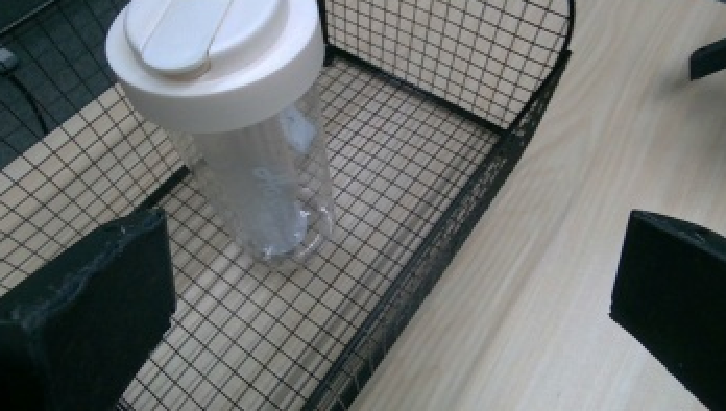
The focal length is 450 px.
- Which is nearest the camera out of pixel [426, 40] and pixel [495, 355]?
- pixel [495, 355]
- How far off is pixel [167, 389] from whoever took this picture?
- 27.9 centimeters
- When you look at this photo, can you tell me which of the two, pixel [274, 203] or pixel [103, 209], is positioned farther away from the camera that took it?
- pixel [103, 209]
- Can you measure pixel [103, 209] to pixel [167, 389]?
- 15.1 centimeters
